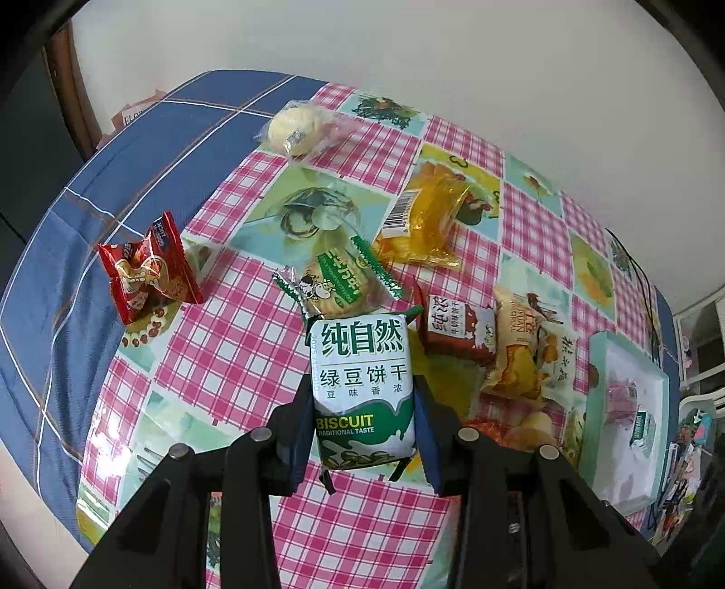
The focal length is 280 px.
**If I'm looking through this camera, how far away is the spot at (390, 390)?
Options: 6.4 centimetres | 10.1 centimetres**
10.1 centimetres

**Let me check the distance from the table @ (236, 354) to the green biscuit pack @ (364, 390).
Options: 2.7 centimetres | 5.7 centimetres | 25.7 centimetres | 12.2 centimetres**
12.2 centimetres

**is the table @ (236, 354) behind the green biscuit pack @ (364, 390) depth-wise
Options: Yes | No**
Yes

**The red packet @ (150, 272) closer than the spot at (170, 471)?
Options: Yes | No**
No

